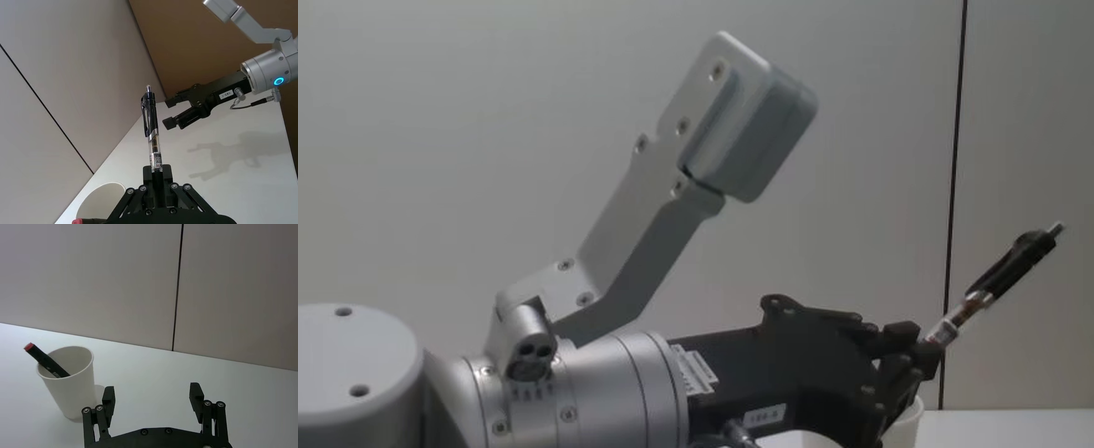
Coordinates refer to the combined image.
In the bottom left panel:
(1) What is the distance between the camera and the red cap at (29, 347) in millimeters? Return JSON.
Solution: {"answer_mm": 282}
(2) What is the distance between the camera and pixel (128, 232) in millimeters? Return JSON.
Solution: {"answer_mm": 393}
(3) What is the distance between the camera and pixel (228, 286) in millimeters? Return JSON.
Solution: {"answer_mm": 389}
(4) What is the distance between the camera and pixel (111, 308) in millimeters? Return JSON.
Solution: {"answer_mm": 505}
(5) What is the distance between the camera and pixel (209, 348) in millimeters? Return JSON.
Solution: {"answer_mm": 478}
